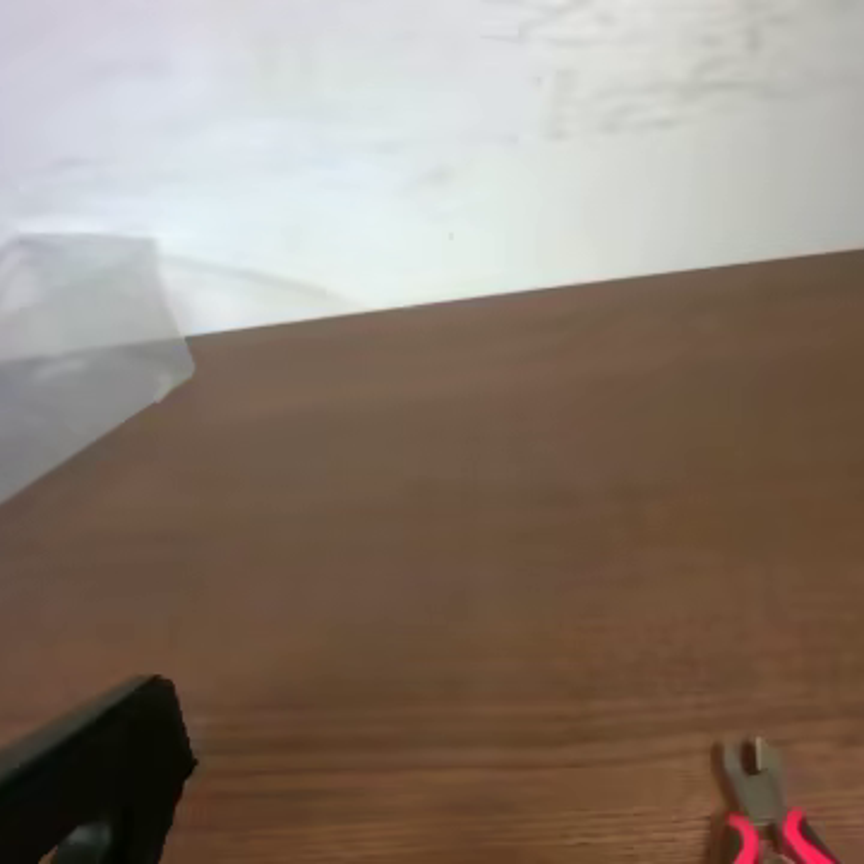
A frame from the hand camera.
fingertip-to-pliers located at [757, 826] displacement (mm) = right by 64, down by 142 and forward by 97
